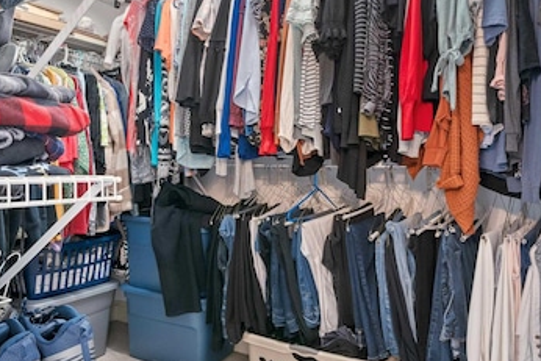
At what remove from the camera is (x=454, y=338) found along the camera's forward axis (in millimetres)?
1556

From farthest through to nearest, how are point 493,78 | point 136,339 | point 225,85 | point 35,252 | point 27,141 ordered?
point 136,339 > point 225,85 > point 493,78 > point 35,252 > point 27,141

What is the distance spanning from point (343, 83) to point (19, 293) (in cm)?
176

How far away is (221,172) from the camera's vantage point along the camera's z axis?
210 cm

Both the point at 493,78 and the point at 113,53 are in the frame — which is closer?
the point at 493,78

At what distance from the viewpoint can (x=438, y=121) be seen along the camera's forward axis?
1.48m

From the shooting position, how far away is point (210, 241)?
2.14 m

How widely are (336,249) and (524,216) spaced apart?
0.75m

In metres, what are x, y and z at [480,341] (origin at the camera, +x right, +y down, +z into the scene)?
(0.67, 0.51, 1.50)

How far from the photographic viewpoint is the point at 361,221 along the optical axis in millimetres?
1800

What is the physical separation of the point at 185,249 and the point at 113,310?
110cm

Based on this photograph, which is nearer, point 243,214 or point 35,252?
point 35,252

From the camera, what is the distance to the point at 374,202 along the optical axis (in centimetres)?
210

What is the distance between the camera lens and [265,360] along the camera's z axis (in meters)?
1.93

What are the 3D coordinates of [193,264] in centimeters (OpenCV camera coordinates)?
(-36, 39, 209)

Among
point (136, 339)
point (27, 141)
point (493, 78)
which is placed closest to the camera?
point (27, 141)

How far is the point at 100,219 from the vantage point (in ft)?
7.16

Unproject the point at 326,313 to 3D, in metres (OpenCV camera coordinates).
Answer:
(0.21, 0.51, 1.77)

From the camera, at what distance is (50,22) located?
83.9 inches

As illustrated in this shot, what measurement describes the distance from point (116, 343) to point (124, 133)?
118 cm

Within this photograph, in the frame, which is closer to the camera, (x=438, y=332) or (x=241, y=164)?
(x=438, y=332)

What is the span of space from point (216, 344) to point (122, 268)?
2.42ft

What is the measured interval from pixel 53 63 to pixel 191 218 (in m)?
1.11
